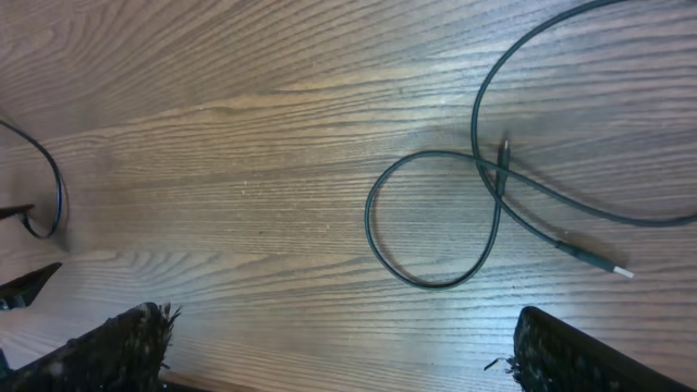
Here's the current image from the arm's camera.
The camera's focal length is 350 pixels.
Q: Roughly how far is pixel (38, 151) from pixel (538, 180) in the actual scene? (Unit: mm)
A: It comes to 614 millimeters.
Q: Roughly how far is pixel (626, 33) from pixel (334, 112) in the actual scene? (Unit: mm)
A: It comes to 206 millimeters.
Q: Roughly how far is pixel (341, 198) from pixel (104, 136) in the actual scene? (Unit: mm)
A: It comes to 316 millimeters.
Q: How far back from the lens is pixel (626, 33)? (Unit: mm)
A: About 218 millimeters from the camera.
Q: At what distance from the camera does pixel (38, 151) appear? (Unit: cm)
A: Pixel (38, 151) sits about 48.6 centimeters away.
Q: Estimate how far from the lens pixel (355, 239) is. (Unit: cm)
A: I'd estimate 32.9 centimeters.
